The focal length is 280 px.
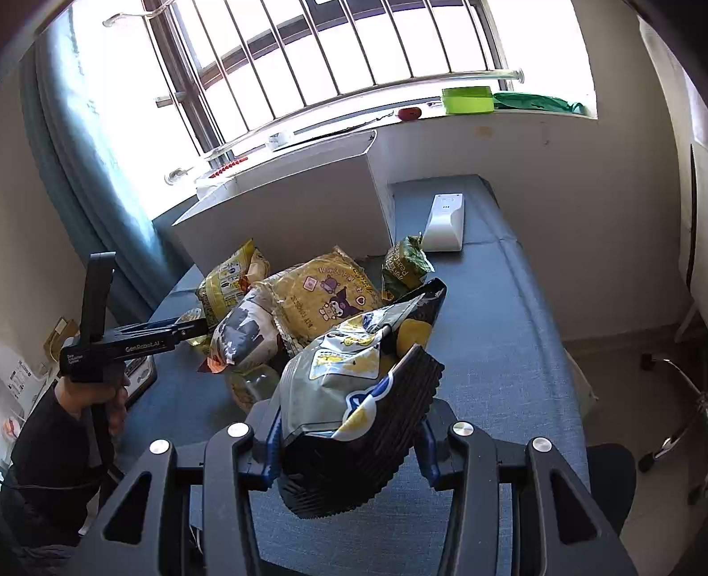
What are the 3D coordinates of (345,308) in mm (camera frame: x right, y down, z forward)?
(-7, 16, 222)

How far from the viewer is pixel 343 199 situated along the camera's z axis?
10.80 inches

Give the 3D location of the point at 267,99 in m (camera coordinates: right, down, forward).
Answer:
(-0.308, -0.696, 0.798)

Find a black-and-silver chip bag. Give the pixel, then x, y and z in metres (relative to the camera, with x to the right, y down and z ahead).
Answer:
[353,399], at (0.000, 0.034, 0.078)

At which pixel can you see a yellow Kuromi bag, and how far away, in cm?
(325, 297), 22.3 cm

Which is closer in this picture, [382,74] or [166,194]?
[382,74]

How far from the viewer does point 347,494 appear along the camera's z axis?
0.219ft

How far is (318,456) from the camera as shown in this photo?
0.07 meters

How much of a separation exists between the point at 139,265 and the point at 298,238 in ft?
2.02

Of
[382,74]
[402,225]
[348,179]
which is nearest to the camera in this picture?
[348,179]

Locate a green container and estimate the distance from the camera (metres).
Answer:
(468,100), 0.364 metres

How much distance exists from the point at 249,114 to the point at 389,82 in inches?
20.98

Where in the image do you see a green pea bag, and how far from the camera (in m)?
[403, 260], 0.228 m

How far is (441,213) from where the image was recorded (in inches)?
12.21

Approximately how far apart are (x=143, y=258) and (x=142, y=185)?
0.957 ft

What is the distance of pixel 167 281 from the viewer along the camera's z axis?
67.4 centimetres

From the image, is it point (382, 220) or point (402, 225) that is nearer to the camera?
point (382, 220)

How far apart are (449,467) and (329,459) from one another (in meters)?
0.03

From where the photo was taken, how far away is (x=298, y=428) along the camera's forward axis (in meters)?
0.07

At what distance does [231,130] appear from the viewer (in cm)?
90.9

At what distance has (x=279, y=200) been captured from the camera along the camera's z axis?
28.1cm
